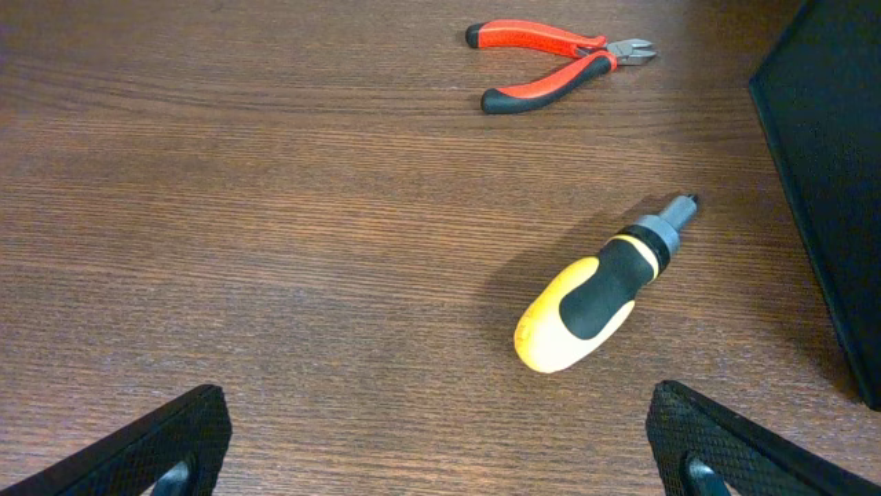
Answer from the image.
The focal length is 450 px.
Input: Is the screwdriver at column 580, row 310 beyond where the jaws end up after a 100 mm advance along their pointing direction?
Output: Nope
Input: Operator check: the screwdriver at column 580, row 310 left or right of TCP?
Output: Right
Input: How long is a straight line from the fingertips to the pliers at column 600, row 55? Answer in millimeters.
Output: 231 mm
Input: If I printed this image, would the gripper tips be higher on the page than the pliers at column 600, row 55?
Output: Nope
